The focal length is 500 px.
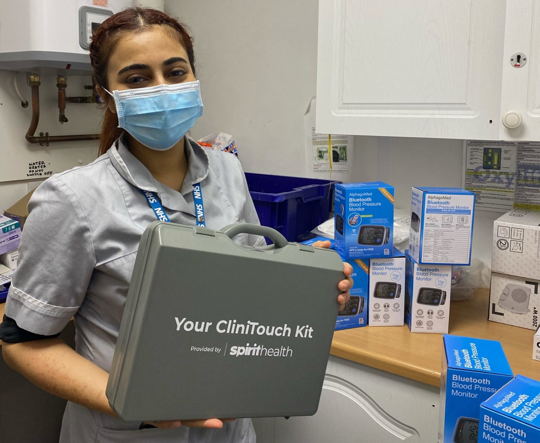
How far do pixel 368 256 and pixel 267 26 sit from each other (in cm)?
121

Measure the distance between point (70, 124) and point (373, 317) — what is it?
1.57 meters

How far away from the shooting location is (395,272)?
1.43 m

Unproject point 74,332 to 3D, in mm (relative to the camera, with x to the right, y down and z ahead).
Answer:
(-822, 467, 2088)

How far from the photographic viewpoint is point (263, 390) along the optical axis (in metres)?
0.77

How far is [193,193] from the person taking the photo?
3.43ft

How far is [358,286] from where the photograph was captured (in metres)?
1.43

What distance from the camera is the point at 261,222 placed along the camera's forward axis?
1.74 m

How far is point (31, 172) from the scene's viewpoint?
2.07 meters

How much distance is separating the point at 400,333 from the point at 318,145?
901 mm

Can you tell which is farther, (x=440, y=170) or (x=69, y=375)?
(x=440, y=170)

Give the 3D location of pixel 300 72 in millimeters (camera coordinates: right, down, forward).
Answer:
(127, -615, 2043)

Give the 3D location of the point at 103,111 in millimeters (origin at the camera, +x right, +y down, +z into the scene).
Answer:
(-761, -504, 2266)

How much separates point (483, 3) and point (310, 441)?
1291 millimetres

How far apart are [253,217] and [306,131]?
0.95 m

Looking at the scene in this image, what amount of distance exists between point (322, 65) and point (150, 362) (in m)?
1.17

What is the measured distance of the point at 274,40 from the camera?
2.11m

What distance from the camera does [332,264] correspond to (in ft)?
2.56

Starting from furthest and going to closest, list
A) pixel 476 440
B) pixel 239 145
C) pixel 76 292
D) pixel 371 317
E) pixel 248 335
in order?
pixel 239 145 → pixel 371 317 → pixel 76 292 → pixel 248 335 → pixel 476 440

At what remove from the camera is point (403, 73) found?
143 cm

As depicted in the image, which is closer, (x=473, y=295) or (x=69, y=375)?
(x=69, y=375)

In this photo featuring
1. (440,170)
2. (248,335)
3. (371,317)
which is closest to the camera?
(248,335)

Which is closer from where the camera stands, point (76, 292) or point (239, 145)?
point (76, 292)
